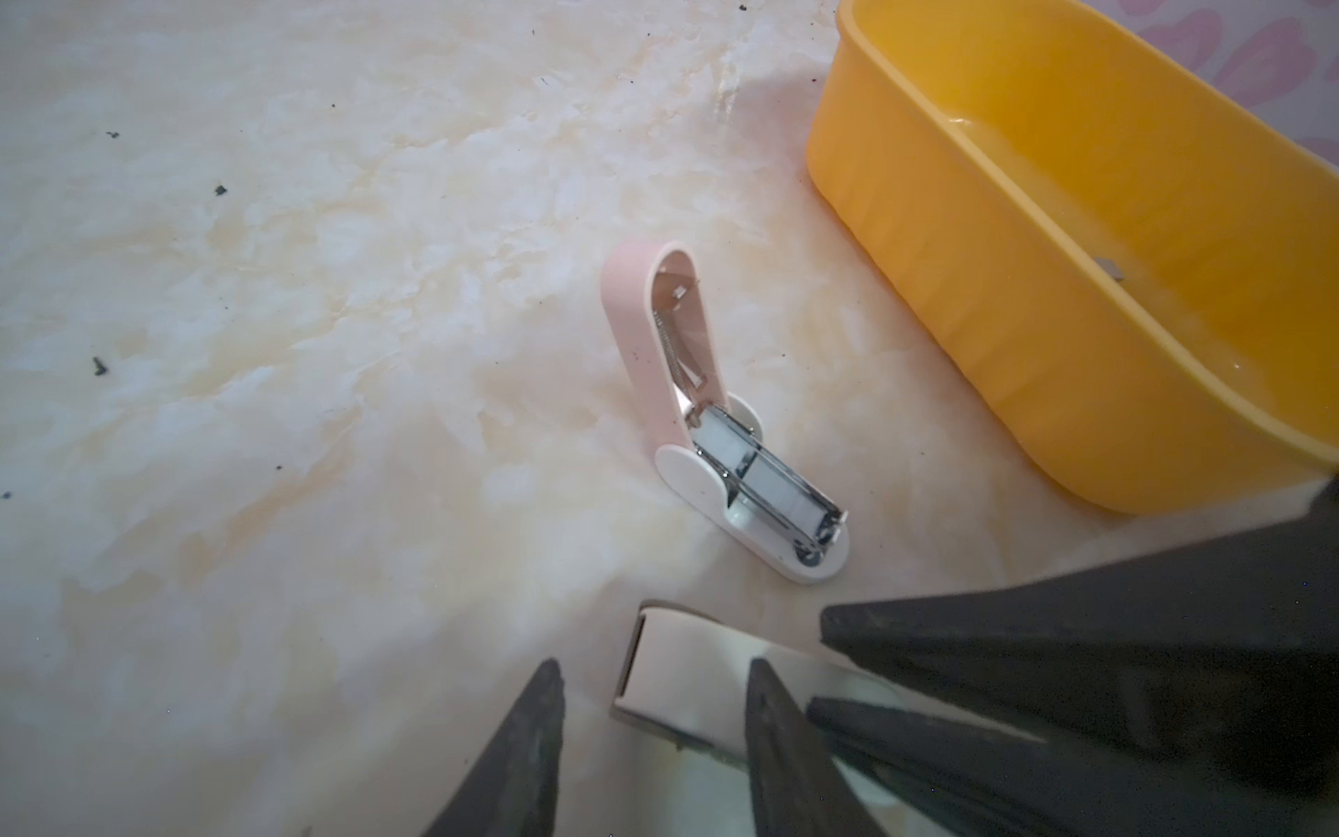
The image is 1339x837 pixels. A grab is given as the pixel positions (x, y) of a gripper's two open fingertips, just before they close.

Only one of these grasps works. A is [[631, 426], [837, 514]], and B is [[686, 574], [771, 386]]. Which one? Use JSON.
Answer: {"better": "B", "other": "too_narrow"}

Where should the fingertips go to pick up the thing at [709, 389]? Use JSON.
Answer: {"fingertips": [[531, 327], [829, 451]]}

